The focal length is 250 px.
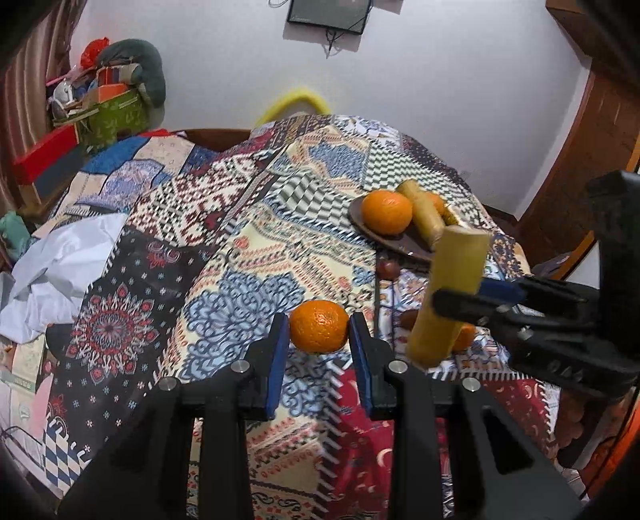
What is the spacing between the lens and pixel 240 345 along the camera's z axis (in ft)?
0.53

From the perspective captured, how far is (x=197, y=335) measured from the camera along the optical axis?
15.3 cm

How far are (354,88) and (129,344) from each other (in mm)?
1494

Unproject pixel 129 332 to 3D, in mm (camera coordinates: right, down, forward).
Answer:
(-170, 66, 162)

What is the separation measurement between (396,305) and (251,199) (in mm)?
214

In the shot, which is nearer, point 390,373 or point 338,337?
point 390,373

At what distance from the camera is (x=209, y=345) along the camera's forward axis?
6.05 inches

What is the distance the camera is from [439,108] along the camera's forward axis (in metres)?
1.22

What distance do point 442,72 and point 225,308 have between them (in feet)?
5.39

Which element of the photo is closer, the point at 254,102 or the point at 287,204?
the point at 287,204

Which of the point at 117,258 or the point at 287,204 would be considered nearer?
the point at 117,258

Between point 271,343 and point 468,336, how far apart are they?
7.64 inches

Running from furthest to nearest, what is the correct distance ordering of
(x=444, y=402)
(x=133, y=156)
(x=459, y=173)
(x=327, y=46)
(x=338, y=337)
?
(x=459, y=173) > (x=327, y=46) > (x=133, y=156) > (x=338, y=337) > (x=444, y=402)

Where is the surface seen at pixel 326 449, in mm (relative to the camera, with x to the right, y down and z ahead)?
(4, 118, 117)

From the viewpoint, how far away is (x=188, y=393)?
0.06m

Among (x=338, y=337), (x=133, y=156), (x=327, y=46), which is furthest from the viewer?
(x=327, y=46)

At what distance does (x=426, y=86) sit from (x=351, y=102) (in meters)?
0.48

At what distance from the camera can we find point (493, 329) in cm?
9.9

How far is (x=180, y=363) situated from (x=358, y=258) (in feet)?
0.67

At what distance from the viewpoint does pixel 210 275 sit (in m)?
0.19

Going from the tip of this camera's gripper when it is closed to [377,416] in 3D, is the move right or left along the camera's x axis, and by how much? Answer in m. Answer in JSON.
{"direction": "right", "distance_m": 0.018}

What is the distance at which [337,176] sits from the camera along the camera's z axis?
0.42 meters

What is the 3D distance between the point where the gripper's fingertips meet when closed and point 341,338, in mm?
17

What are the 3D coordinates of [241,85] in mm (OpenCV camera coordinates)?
(-456, -983, 1099)

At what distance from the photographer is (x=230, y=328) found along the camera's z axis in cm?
16.8

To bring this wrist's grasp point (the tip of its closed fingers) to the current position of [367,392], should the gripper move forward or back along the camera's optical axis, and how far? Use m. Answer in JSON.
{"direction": "back", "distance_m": 0.060}

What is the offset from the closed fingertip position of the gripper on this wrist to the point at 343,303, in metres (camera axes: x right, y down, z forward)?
(0.020, 0.006, 0.089)
